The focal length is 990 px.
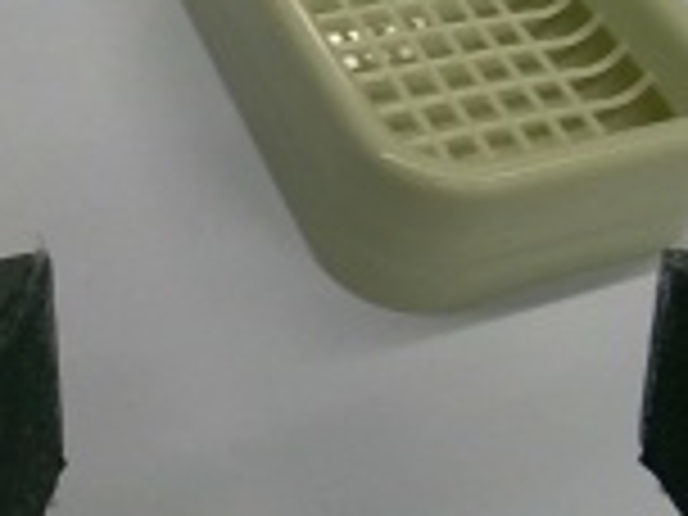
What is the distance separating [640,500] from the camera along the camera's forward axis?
0.561 feet

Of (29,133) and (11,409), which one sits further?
(29,133)

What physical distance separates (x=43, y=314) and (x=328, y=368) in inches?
3.43

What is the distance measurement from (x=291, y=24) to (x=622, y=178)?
67mm

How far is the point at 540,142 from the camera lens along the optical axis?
20.4cm

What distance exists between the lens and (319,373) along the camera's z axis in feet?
0.573

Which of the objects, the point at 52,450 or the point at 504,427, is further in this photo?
the point at 504,427

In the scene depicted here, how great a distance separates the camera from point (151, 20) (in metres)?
0.227

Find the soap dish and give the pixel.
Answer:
(459, 47)

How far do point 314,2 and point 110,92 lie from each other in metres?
0.049

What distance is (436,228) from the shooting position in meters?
0.172

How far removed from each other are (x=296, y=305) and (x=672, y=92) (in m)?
0.089

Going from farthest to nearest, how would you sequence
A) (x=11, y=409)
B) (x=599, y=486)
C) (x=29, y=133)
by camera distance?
(x=29, y=133) > (x=599, y=486) > (x=11, y=409)

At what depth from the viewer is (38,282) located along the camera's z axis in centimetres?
9.4

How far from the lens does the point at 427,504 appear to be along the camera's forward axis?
0.162 meters

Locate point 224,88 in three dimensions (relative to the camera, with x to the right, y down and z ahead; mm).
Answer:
(-27, -37, 216)

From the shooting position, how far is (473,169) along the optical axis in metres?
0.169

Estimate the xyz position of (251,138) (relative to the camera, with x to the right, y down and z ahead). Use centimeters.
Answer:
(-2.0, -2.5, 20.7)
